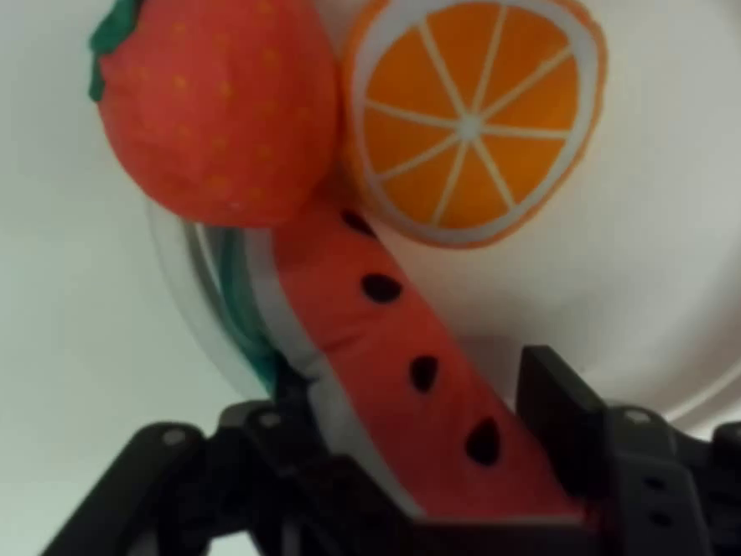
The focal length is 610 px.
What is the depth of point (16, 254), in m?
0.20
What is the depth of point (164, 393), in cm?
21.0
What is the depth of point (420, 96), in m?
0.12
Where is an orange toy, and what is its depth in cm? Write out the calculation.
Pixel: (468, 127)
Edge pixels: (346, 124), (595, 124)
Size in the image = 595 - 346 = 249 px
Actual size ≈ 5.1 cm
Depth = focal length · actual size / size in the image = 610 · 5.1 / 249 = 12.5 cm
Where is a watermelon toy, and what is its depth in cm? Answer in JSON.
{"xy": [335, 309], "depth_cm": 14.1}
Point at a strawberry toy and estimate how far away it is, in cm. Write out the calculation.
Pixel: (220, 113)
Edge pixels: (100, 113), (337, 113)
Size in the image = 337 - 100 = 237 px
Actual size ≈ 4.6 cm
Depth = focal length · actual size / size in the image = 610 · 4.6 / 237 = 11.8 cm
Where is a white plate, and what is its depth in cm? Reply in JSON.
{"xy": [696, 210], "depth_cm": 15.1}
